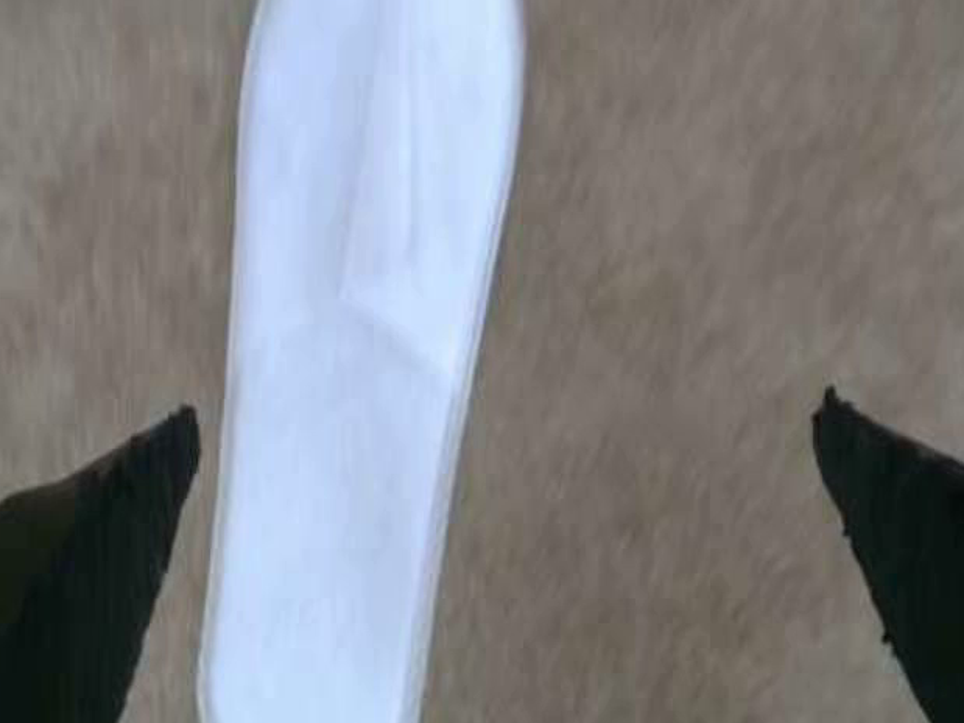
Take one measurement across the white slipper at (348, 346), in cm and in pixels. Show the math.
True size: about 9.7 cm
Edge pixels: (229, 334), (473, 359)
Size in pixels = sqrt((473 - 229)^2 + (359 - 334)^2) = 245 px
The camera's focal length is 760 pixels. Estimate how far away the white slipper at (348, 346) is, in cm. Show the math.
Depth = focal length * true size / size in pixels = 760 * 9.7 / 245 = 30.1 cm
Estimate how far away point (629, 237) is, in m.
0.284
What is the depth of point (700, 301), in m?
0.278
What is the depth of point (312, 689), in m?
0.271
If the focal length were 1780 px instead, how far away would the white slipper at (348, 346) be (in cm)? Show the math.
Depth = focal length * true size / size in pixels = 1780 * 9.7 / 245 = 70.5 cm
